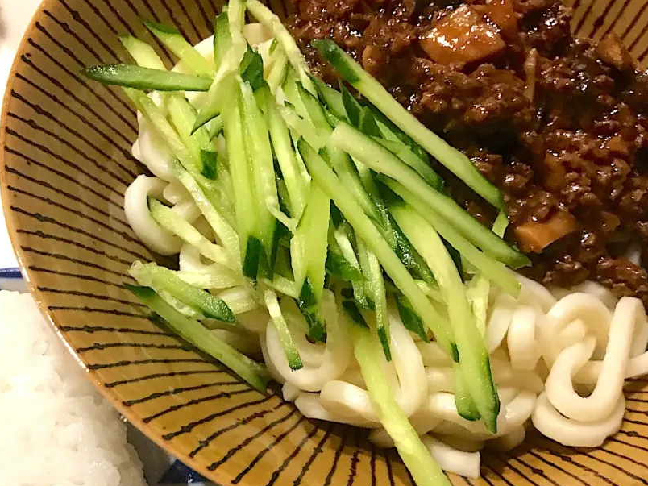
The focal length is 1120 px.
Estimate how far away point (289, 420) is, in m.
0.289
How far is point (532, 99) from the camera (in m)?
0.293
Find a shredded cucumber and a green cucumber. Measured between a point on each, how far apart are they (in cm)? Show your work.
Shredded cucumber: at (377, 245), depth ≈ 27.7 cm
Green cucumber: at (456, 315), depth ≈ 27.7 cm
Offset in the image plane ≈ 2.6 cm
Depth offset = 27.7 − 27.7 = 0.0 cm
Total distance = √(offset in the image plane² + depth offset²) = √(2.6² + 0.0²) = 2.6 cm
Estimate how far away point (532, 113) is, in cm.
29.0
